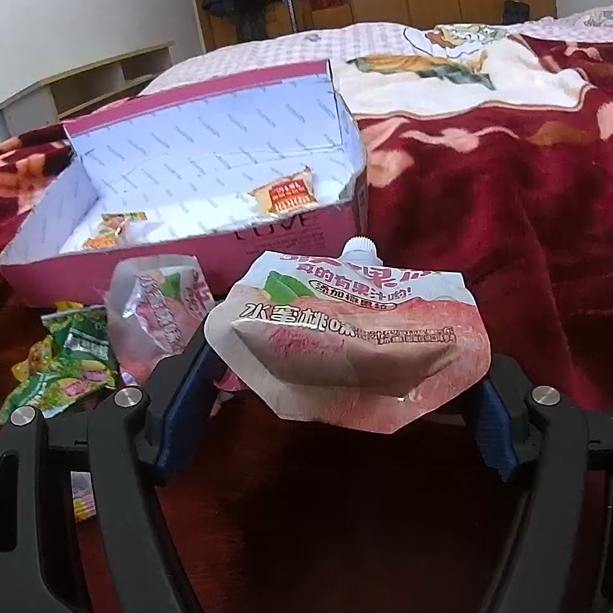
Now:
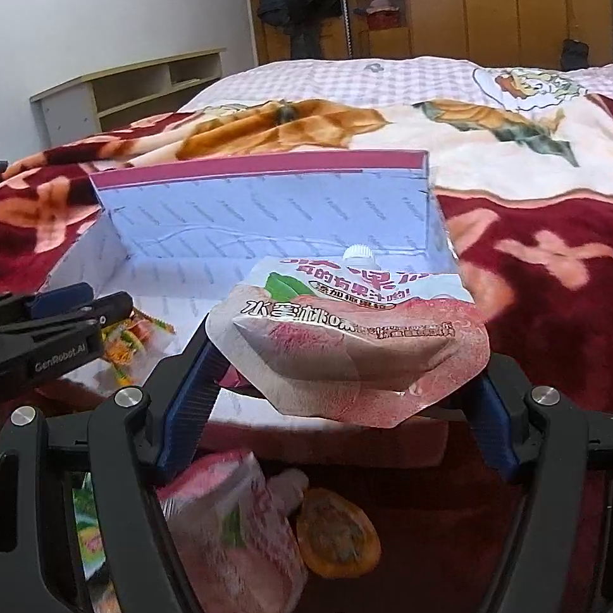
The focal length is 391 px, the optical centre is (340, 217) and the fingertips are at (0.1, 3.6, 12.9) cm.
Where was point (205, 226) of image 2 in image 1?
[163, 153]
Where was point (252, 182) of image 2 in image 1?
[197, 106]
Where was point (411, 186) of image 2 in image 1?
[321, 89]
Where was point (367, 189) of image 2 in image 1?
[287, 97]
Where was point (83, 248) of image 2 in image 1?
[60, 190]
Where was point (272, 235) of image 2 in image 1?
[217, 150]
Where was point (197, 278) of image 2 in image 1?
[159, 201]
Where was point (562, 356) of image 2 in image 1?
[452, 195]
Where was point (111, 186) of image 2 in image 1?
[82, 131]
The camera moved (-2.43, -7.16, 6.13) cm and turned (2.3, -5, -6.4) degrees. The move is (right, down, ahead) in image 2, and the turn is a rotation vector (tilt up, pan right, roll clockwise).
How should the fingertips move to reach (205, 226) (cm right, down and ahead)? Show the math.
In image 1: (163, 153)
Lens distortion: too large to triangulate
Estimated depth ≈ 29.9 cm
Right of the camera ≈ -10.7 cm
Down from the camera ≈ 0.7 cm
Offset = (right, down, depth) − fingertips = (-10.7, 0.7, 29.9) − (0.1, 3.6, 12.9) = (-10.8, -2.9, 17.0) cm
Between the fingers? no
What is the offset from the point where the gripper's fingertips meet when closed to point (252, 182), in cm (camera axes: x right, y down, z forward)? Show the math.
In image 1: (197, 106)
Lens distortion: too large to triangulate
Estimated depth ≈ 26.5 cm
Right of the camera = (x − centre x) × depth ÷ focal length = (252 − 340) × 26.5 ÷ 391 = -6.0 cm
Down from the camera = (y − centre y) × depth ÷ focal length = (182 − 217) × 26.5 ÷ 391 = -2.4 cm
Offset = (right, down, depth) − fingertips = (-6.0, -2.4, 26.5) − (0.1, 3.6, 12.9) = (-6.1, -6.0, 13.6) cm
Between the fingers? no
